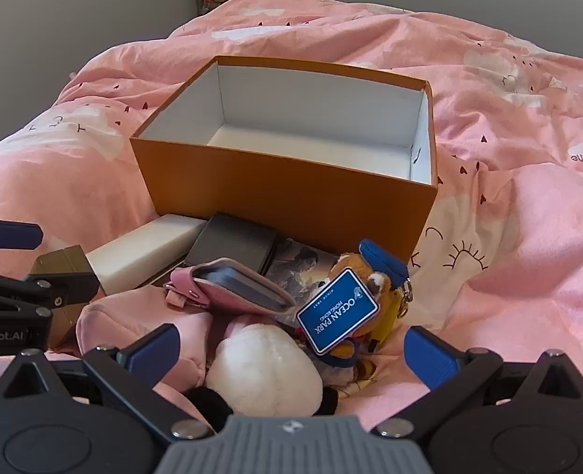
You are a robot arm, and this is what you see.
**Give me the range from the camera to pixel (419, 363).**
In camera coordinates, pixel (419, 363) has a depth of 11.1cm.

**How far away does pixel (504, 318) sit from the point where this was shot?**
The estimated depth of pixel (504, 318) from the camera is 27.1cm.

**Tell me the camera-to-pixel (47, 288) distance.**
The depth of pixel (47, 288) is 13.9cm.

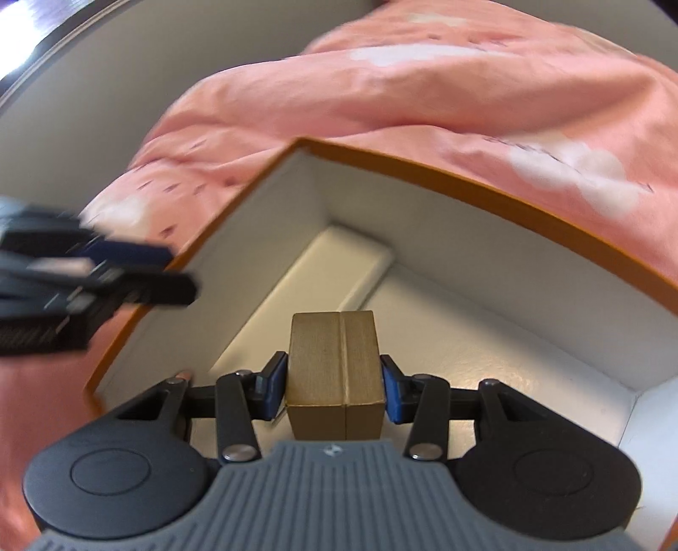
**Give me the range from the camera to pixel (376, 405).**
In camera coordinates, pixel (376, 405) has a depth of 11.6cm.

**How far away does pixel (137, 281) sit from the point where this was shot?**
The estimated depth of pixel (137, 281) from the camera is 11.6cm.

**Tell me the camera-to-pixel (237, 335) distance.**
The depth of pixel (237, 335) is 23.4cm.

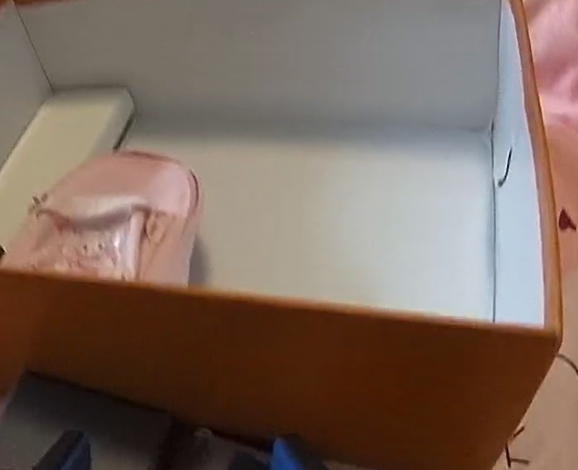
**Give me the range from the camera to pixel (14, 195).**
In camera coordinates, pixel (14, 195) has a depth of 34.5cm.

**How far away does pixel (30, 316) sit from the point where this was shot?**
The estimated depth of pixel (30, 316) from the camera is 21.2cm.

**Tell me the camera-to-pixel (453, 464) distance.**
The depth of pixel (453, 464) is 23.5cm.

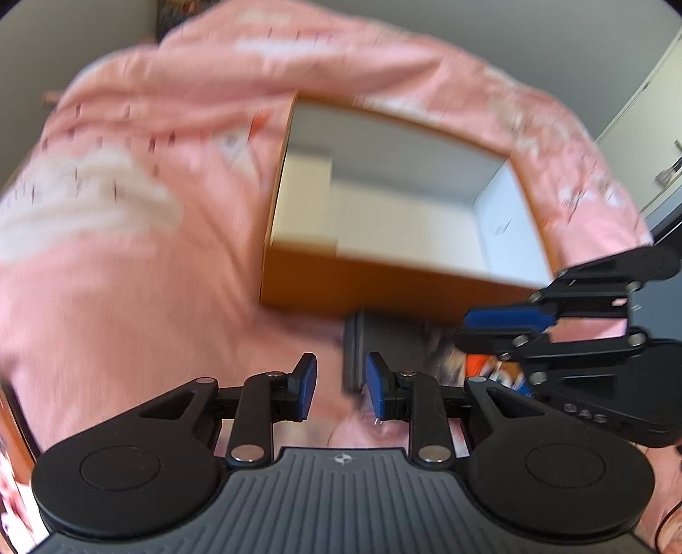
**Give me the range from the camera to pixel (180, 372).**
In camera coordinates, pixel (180, 372) has a depth of 17.2cm.

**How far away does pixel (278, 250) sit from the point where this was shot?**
The estimated depth of pixel (278, 250) from the camera is 20.8cm.

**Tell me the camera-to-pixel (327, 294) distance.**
The depth of pixel (327, 294) is 26.4cm.

